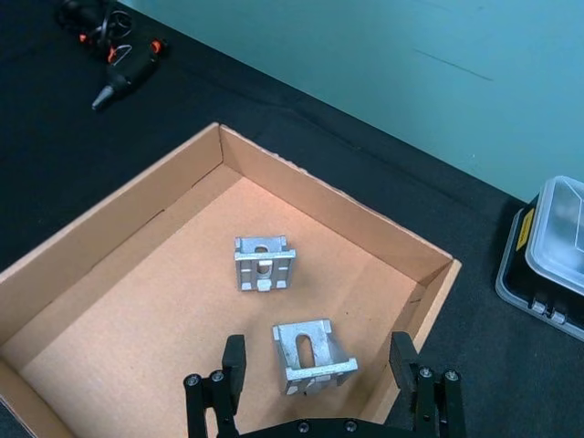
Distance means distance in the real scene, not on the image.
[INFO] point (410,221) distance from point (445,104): 0.377 m
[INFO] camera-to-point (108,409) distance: 0.190 m
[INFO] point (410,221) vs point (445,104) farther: point (445,104)
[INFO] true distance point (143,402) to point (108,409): 0.018 m
